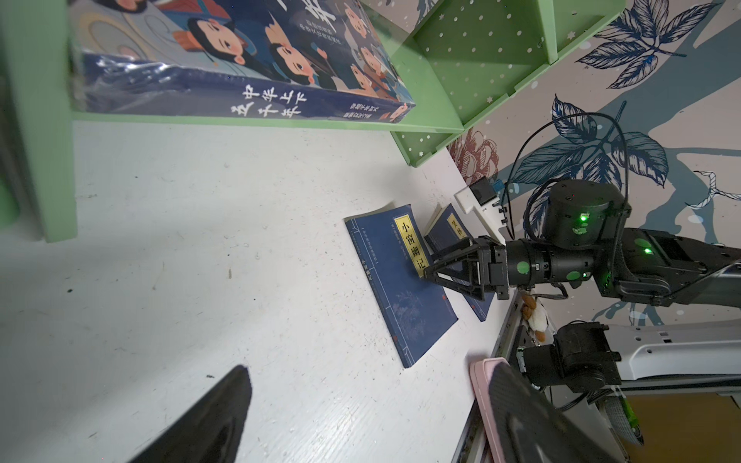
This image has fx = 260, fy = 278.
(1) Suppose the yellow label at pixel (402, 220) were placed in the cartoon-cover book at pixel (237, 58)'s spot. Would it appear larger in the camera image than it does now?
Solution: yes
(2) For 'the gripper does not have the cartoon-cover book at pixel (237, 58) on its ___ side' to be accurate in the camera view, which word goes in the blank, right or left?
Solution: right
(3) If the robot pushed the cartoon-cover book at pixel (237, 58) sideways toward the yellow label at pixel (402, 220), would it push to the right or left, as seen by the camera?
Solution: right
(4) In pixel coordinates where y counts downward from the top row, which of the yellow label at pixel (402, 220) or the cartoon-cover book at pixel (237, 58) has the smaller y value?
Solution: the cartoon-cover book
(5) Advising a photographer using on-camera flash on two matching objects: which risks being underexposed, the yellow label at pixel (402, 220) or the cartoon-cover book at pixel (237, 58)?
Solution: the yellow label
